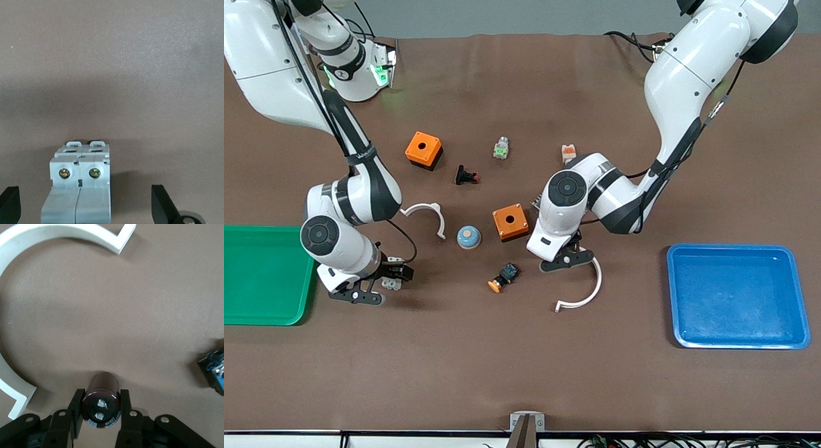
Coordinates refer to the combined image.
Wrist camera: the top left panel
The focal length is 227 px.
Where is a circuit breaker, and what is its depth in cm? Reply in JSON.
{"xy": [80, 200], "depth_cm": 12.3}
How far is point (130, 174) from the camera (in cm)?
17.7
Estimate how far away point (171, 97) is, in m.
0.168
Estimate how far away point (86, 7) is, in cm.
16.0
